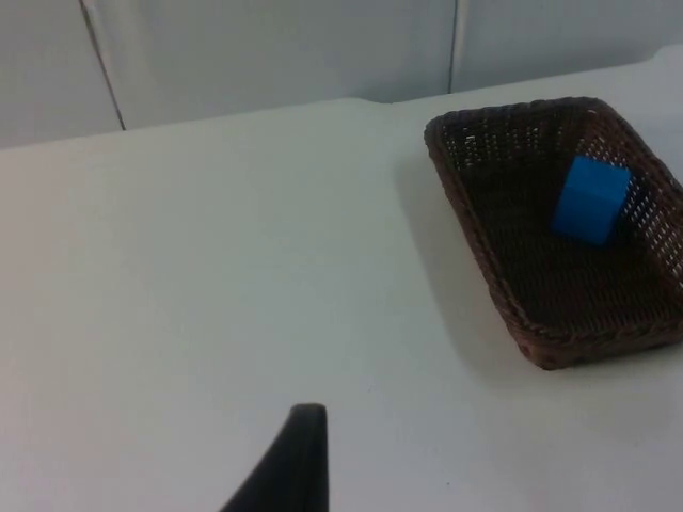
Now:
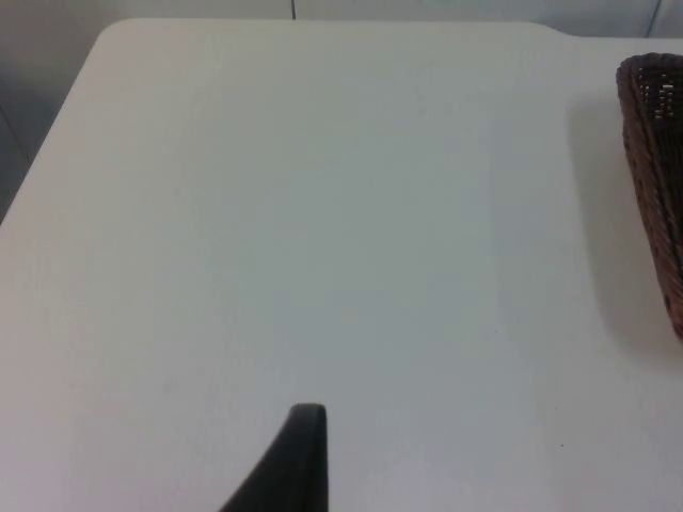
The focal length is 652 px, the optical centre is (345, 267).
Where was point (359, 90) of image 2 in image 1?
[199, 186]
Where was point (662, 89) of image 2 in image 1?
[466, 140]
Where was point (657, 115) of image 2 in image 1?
[468, 163]
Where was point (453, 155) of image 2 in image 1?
[298, 232]
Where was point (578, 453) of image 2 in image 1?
[460, 489]
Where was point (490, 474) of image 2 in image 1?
out of view
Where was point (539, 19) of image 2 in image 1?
[353, 93]
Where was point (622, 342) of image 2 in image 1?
[478, 374]
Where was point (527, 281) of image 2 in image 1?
[387, 336]
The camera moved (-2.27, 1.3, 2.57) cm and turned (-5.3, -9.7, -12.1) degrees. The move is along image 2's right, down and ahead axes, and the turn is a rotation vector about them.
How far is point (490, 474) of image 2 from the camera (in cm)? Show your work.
In image 1: out of view, so can't triangulate
Depth by eye ≈ 39.9 cm
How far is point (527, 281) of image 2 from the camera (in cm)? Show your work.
In image 1: (387, 336)
Lens distortion: small
With the camera's turn undone = (387, 336) rotated by (5.3, 9.7, 12.1) degrees = (489, 296)
Parallax in x = 489 − 527 = -38 px
Pixels from centre = 489 − 345 = 144 px
Depth = (focal length × move right − pixels from centre × move ahead) / parallax = (652 × (-2.27) − 144 × 2.57) / (-38) = (-1480.04 − 370.08) / (-38) = -1850.12 / (-38) = 48.7 cm
